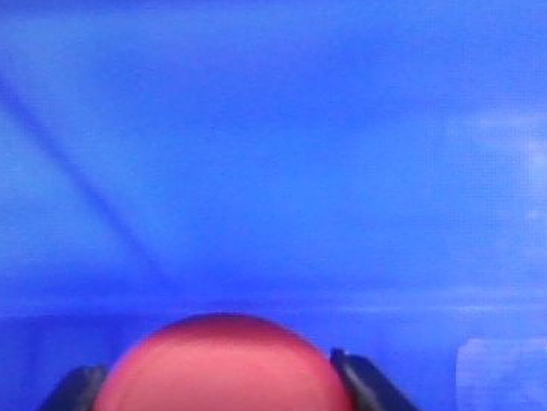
<question>Okay, pixel 45,263 versus pixel 118,102: which one's closer to the camera?
(A) pixel 45,263
(B) pixel 118,102</question>
<answer>B</answer>
<question>camera to pixel 174,9 distance pls
(A) 175 mm
(B) 81 mm
(C) 37 mm</question>
<answer>B</answer>
<question>Is pixel 23,229 or pixel 183,45 the nearer one?
(A) pixel 23,229
(B) pixel 183,45</question>
<answer>B</answer>
<question>So how far away from us is pixel 99,226 in this picture?
(A) 142 mm
(B) 226 mm
(C) 569 mm
(D) 358 mm</question>
<answer>A</answer>
<question>Can you estimate how far pixel 174,9 is from pixel 72,132?
(A) 50 mm
(B) 33 mm</question>
<answer>B</answer>
